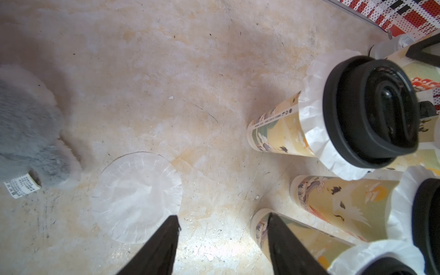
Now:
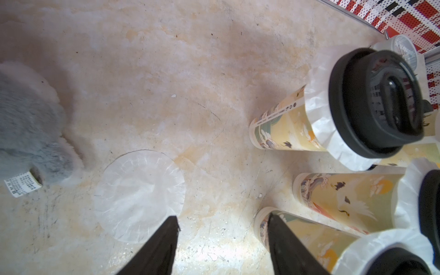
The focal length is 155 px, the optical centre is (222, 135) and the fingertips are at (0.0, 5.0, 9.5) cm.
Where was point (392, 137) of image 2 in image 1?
[385, 149]
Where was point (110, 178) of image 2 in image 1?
[107, 180]
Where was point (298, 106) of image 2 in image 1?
[294, 113]
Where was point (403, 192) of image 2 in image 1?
[396, 201]
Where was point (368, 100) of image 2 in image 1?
[361, 111]
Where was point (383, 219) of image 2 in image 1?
[377, 226]
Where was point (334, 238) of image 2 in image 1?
[327, 245]
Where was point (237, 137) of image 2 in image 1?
[234, 139]
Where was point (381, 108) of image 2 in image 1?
[375, 119]
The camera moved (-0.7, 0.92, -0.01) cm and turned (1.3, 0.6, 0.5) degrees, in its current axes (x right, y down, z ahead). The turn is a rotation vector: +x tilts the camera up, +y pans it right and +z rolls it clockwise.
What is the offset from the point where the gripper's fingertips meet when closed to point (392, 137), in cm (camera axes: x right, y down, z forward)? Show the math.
In image 1: (385, 149)
Lens distortion: small, but non-square pixels can throw off triangulation
Depth ≈ 10.7 cm
Right of the camera = (x − centre x) × depth ÷ focal length = (392 − 222) × 10.7 ÷ 155 = 11.7 cm
Down from the camera = (y − centre y) × depth ÷ focal length = (137 − 135) × 10.7 ÷ 155 = 0.1 cm
From the fingertips = (right, down, depth) − fingertips = (11.7, 0.1, 10.7) − (0.0, 5.0, 9.5) = (11.7, -4.9, 1.2) cm
Between the fingers? no
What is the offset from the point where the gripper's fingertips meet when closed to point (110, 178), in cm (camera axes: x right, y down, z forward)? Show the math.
In image 1: (107, 180)
Lens distortion: small
Without the rotation = (107, 180) rotated by (-1.3, -0.6, -0.5) degrees = (104, 185)
Disparity in y = 185 − 178 = 7 px, too small to triangulate
Depth ≈ 21.2 cm
Right of the camera ≈ -15.3 cm
Down from the camera ≈ 5.5 cm
From the fingertips = (right, down, depth) − fingertips = (-15.3, 5.5, 21.2) − (0.0, 5.0, 9.5) = (-15.3, 0.5, 11.7) cm
Between the fingers? no
